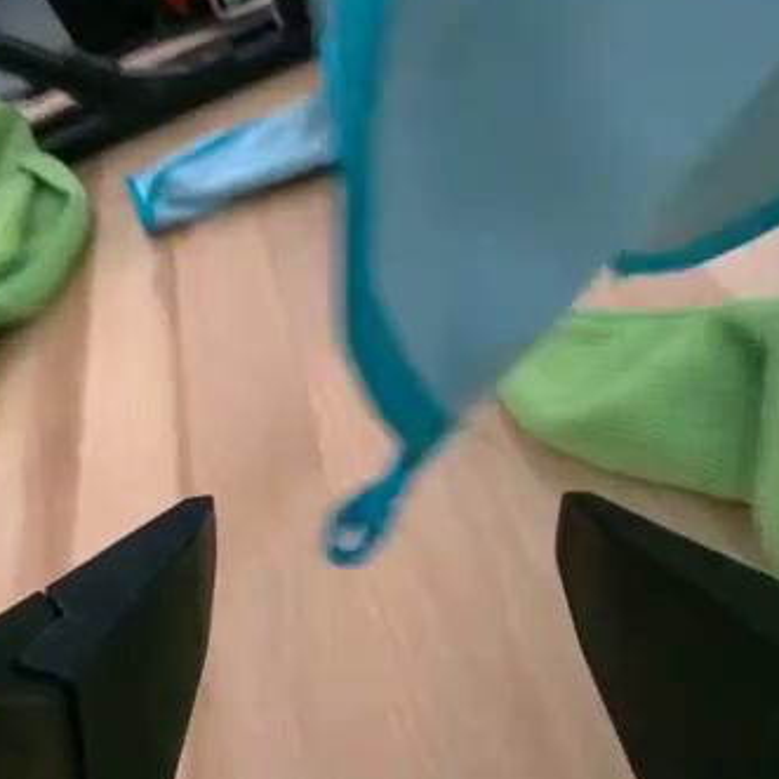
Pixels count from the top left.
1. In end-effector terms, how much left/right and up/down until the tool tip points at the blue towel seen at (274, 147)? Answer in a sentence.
The offset is 31 millimetres to the left and 39 millimetres up.
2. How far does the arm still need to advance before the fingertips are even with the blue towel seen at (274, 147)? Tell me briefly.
320 millimetres or so.
